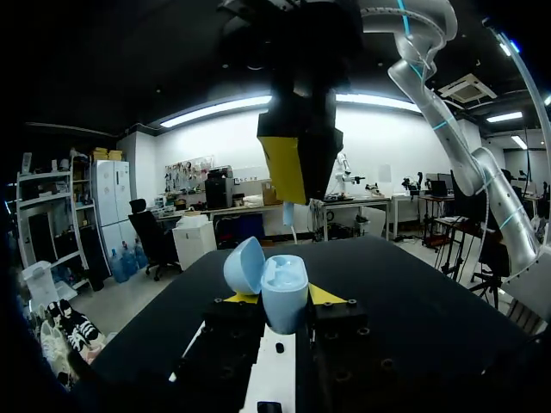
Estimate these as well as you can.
What distance separates the spot at pixel (169, 147) from the spot at pixel (275, 103) (cm)?
409.0 cm
What's the range from the camera to the spot at pixel (220, 256) (cm)?
60.1 cm
Any idea how far the spot at pixel (336, 280) is from the spot at pixel (149, 168) (cm)?
406.0 cm
